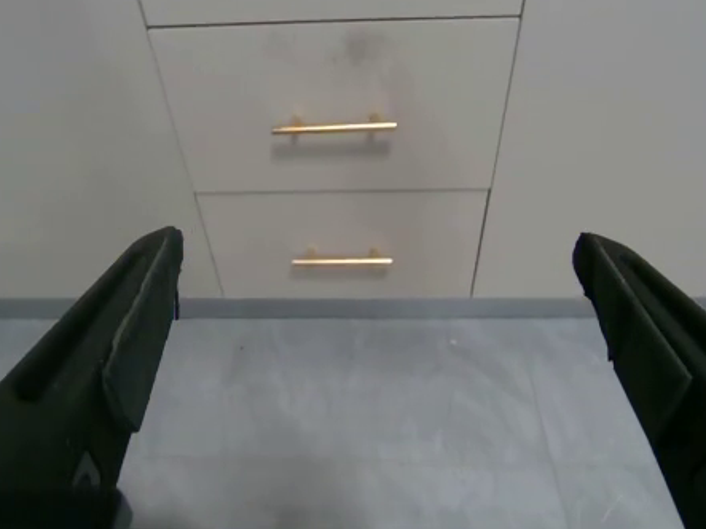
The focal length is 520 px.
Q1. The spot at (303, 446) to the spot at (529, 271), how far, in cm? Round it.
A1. 47 centimetres

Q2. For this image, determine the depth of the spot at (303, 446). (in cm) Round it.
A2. 80 centimetres

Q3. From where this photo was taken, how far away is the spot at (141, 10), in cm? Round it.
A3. 56 centimetres

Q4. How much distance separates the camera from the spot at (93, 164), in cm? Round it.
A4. 71 centimetres

